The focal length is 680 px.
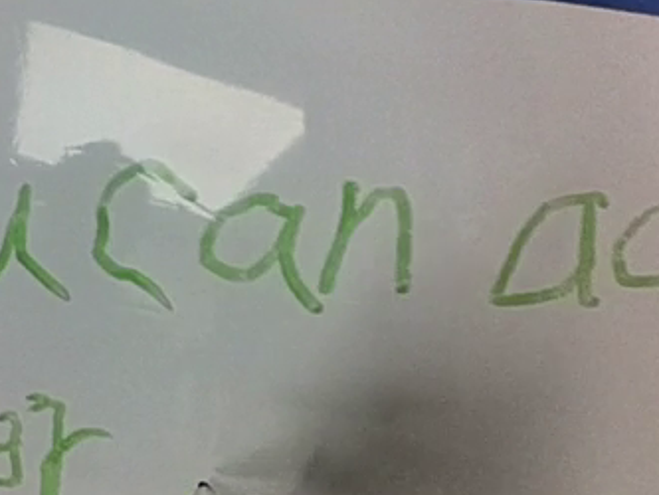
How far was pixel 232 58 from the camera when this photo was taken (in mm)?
125

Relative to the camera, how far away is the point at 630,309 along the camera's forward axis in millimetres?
133

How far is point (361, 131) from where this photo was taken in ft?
0.418

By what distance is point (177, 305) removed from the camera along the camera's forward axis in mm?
136

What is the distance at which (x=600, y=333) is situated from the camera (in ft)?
0.442

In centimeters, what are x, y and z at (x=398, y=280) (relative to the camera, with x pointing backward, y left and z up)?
(-13.3, -1.4, -0.6)

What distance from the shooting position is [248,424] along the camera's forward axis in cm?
14.1

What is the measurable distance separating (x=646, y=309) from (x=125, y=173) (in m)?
0.111

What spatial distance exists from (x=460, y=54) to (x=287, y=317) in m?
0.061

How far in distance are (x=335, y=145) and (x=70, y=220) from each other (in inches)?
2.21

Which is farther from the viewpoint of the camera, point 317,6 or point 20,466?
point 20,466

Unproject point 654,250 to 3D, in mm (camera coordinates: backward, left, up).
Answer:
(-131, -67, -1)

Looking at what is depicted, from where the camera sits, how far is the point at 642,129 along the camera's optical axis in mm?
126

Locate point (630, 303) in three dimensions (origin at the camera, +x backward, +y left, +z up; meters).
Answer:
(-0.133, -0.063, -0.012)

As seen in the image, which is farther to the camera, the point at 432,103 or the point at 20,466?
the point at 20,466

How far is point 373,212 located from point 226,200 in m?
0.028

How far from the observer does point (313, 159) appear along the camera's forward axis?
129 millimetres

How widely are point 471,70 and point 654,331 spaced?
0.219 ft

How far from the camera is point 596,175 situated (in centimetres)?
12.8
